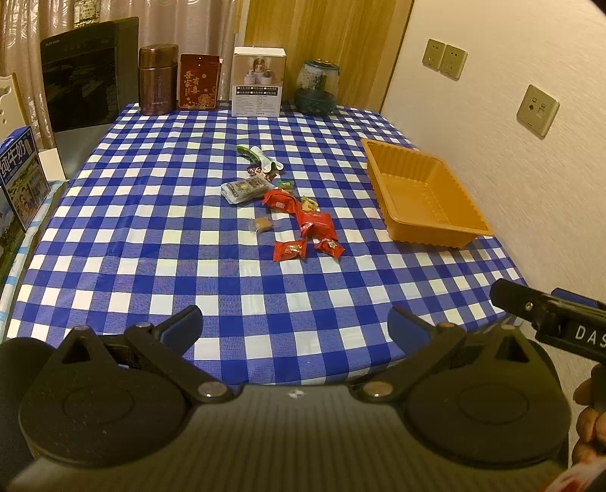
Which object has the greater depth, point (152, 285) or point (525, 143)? point (525, 143)
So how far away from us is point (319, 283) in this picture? 361 millimetres
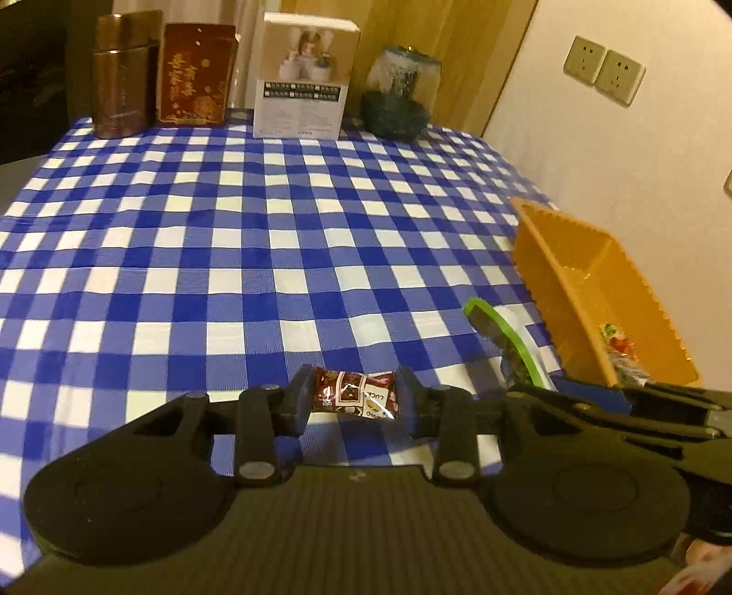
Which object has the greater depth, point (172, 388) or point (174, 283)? point (174, 283)
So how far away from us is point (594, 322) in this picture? 340 millimetres
